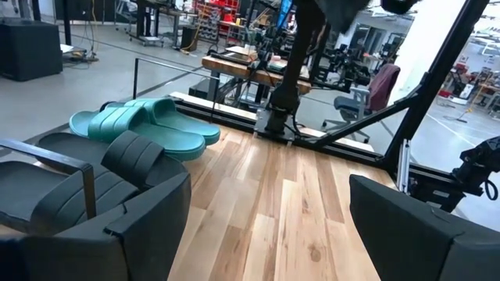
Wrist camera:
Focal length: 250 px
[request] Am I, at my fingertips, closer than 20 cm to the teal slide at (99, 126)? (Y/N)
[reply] N
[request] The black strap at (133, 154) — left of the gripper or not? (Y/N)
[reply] Y
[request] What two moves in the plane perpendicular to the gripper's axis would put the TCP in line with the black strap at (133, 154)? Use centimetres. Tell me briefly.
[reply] You'd move 18.9 cm left and 9.2 cm down.
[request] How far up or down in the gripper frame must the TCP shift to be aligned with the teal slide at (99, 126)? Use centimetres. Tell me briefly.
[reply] You'd move 7.0 cm down.
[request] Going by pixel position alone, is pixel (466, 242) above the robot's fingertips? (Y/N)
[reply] N.
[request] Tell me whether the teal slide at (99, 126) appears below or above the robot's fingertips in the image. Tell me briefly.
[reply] The teal slide at (99, 126) appears above the robot's fingertips in the image.
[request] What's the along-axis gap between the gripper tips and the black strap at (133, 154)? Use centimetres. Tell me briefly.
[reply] Something like 25.2 cm.
